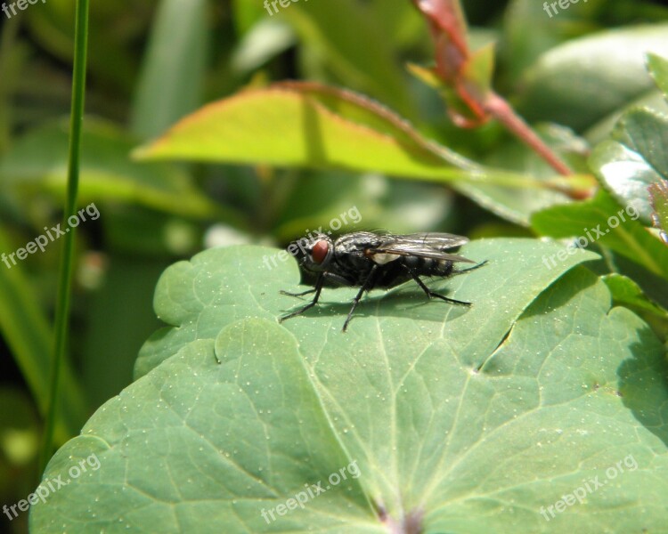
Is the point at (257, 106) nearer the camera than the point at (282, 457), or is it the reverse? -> the point at (282, 457)
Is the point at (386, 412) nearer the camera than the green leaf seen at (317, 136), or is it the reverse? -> the point at (386, 412)
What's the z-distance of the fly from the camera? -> 7.9 centimeters
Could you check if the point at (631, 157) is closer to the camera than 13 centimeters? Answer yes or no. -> yes
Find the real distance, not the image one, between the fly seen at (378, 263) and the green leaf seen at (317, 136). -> 1.5 centimeters
